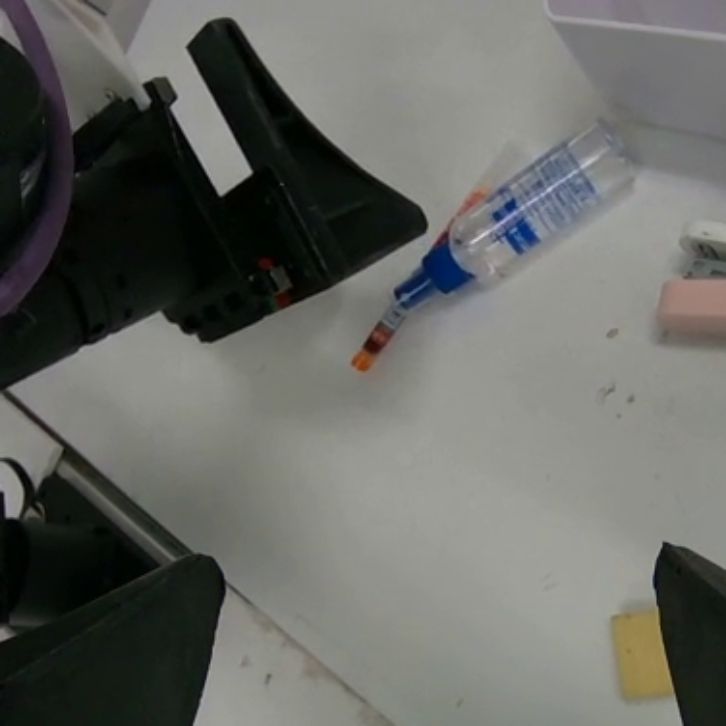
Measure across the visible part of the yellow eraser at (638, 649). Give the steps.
Real size: about 3.4 cm
Edges: (631, 611), (648, 700)
Apparent size = sqrt((648 - 631)^2 + (700 - 611)^2) = 91 px
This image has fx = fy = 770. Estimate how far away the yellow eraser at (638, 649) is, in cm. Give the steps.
Distance from the camera = focal length * real size / apparent size = 770 * 3.4 / 91 = 28.8 cm
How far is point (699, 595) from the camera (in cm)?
12.2
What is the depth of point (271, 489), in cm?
43.0
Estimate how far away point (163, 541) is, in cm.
46.9
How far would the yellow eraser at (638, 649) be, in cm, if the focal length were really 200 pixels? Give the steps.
Distance from the camera = focal length * real size / apparent size = 200 * 3.4 / 91 = 7.5 cm
